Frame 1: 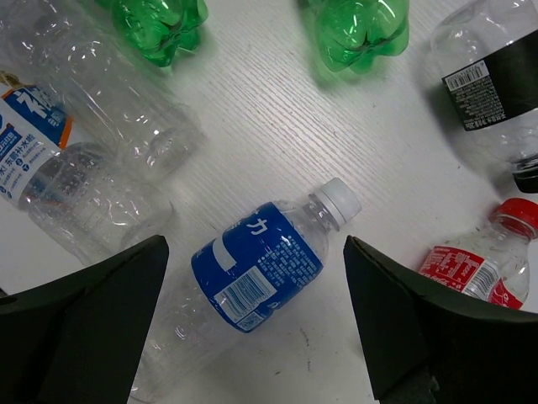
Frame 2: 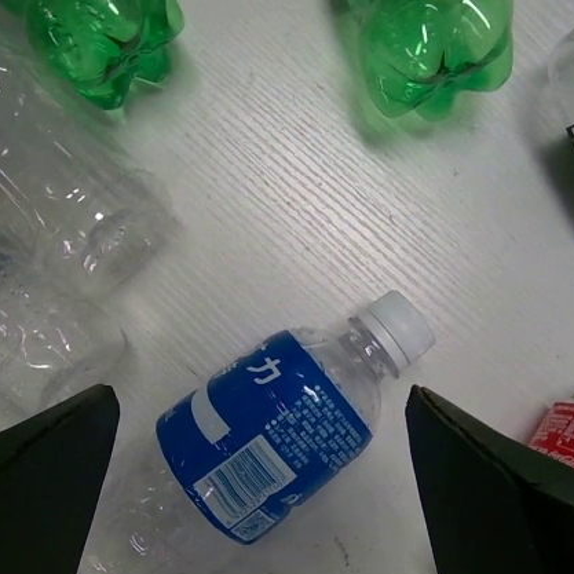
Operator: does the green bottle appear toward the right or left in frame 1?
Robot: right
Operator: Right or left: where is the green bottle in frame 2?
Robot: right
